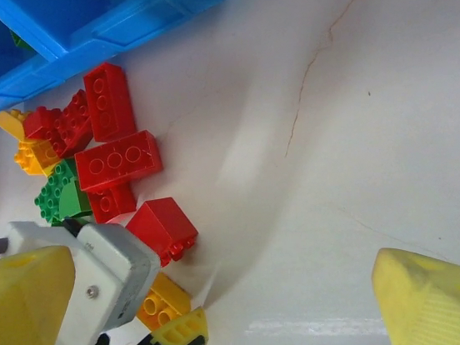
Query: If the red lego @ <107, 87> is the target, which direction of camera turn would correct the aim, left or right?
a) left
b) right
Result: a)
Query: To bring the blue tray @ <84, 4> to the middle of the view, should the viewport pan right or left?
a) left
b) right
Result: a)
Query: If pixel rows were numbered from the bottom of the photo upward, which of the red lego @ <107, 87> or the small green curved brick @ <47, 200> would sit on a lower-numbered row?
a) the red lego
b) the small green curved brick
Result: b)
